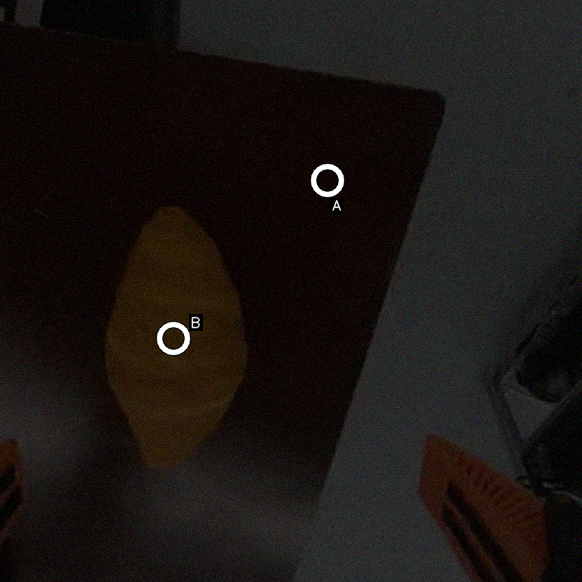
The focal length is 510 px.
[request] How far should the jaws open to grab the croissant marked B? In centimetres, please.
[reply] 6.6 cm
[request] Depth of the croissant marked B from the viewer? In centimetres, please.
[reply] 22.8 cm
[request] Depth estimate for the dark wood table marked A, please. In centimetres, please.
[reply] 22.0 cm
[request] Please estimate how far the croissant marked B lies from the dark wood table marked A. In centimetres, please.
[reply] 9.7 cm
